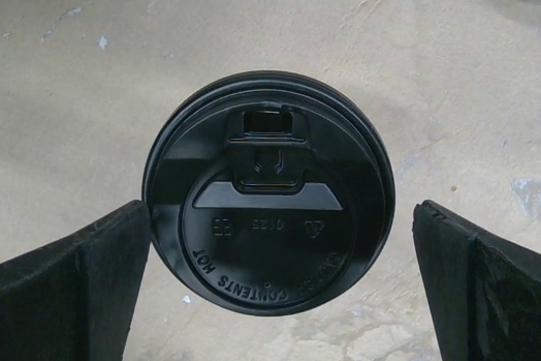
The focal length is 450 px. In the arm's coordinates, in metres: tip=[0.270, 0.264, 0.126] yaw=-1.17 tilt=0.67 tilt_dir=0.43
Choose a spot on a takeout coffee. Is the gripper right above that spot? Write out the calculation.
Takeout coffee: pixel (268, 192)
Going straight down, the gripper lands at: (281, 209)
Error right in the image: about -0.004 m
Error up in the image: about 0.006 m
Image right, in the arm's axes = (cos(yaw), sin(yaw)) = (cos(-1.17), sin(-1.17)) = (0.390, -0.921)
Image up, in the arm's axes = (-sin(yaw), cos(yaw)) = (0.921, 0.390)
Move = error right * image right + error up * image up = -0.004 * (0.390, -0.921) + 0.006 * (0.921, 0.390) = (0.004, 0.006) m
Target = tip + move = (0.270, 0.264) + (0.004, 0.006) = (0.274, 0.270) m
Length of the move = sqrt(0.004^2 + 0.006^2) = 0.007 m
Lined up (within 0.02 m)? 0.007 < 0.02, so yes
